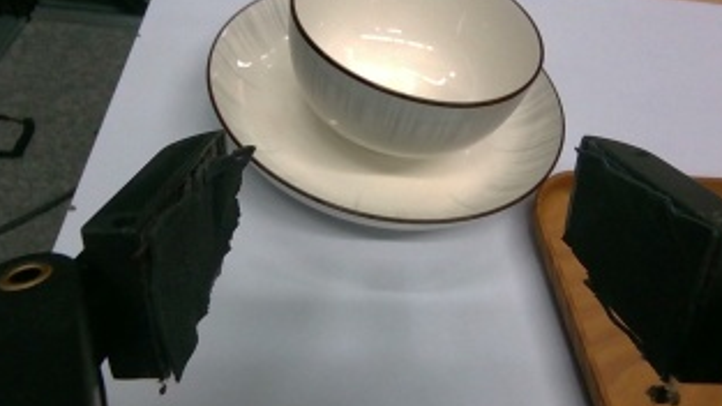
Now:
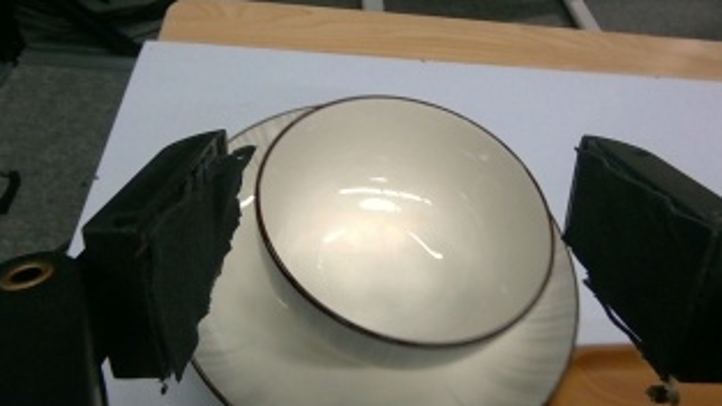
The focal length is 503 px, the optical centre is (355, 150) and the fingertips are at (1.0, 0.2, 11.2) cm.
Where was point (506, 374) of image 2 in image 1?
[493, 182]
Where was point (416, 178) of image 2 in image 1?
[425, 27]
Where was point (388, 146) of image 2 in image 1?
out of view
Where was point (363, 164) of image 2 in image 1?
[379, 13]
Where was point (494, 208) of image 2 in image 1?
[492, 46]
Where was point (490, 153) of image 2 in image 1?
out of view
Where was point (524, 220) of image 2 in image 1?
[516, 47]
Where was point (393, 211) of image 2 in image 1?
[404, 54]
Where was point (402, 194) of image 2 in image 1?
[412, 43]
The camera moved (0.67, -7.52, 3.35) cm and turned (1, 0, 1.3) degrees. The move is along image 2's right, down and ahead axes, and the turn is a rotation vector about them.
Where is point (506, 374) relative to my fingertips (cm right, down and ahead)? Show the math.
Same point in image 1: (493, 182)
Lens distortion: small
Corrected for the turn = (493, 182) rotated by (-1, 0, -1.3) degrees = (494, 188)
Shift in y = 188 - 374 = -186 px
Pixels from centre = 188 - 150 = 38 px
Depth = (focal length * move down - pixels from centre * move ahead) / shift = (503 * (-7.52) - 38 * 3.35) / (-186) = (-3782.56 - 127.3) / (-186) = -3909.86 / (-186) = 21.0 cm
Right of the camera ≈ 6.4 cm
Down from the camera ≈ 9.5 cm
From the fingertips = (right, down, depth) - fingertips = (6.4, 9.5, 21.0) - (1.0, 0.2, 11.2) = (5.4, 9.3, 9.8) cm
Would closing now pinch that exact spot? no
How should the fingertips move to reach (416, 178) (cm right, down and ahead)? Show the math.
Same point in image 1: (425, 27)
Lens distortion: small
Corrected for the turn = (425, 27) rotated by (-1, 0, -1.3) degrees = (422, 35)
Shift in y = 35 - 178 = -143 px
Pixels from centre = 35 - 150 = -115 px
Depth = (focal length * move down - pixels from centre * move ahead) / shift = (503 * (-7.52) - (-115) * 3.35) / (-143) = (-3782.56 - (-385.25)) / (-143) = -3397.31 / (-143) = 23.8 cm
Right of the camera = (x - centre x) * depth / focal length = (416 - 355) * 23.8 / 503 = 2.9 cm
Down from the camera = (y - centre y) * depth / focal length = (178 - 150) * 23.8 / 503 = 1.3 cm
From the fingertips = (right, down, depth) - fingertips = (2.9, 1.3, 23.8) - (1.0, 0.2, 11.2) = (1.9, 1.1, 12.6) cm
Would closing now pinch that exact spot? no
